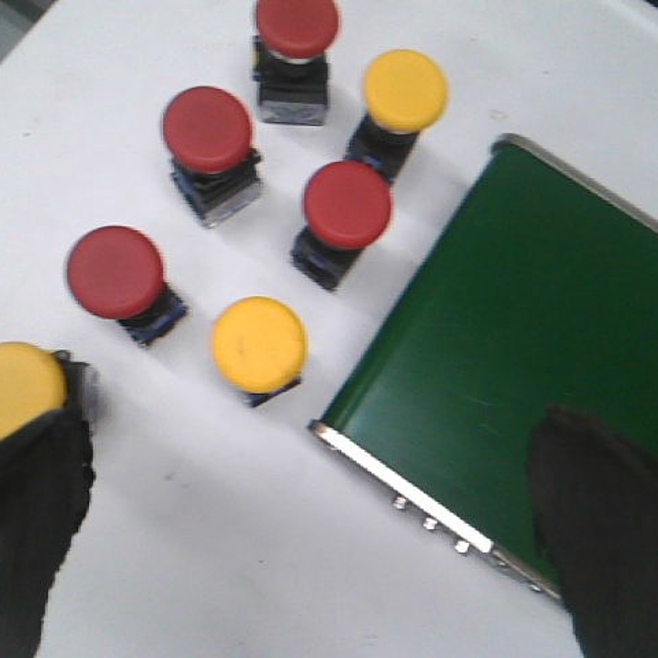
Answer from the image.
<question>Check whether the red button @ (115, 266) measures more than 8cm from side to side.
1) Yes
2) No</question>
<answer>2</answer>
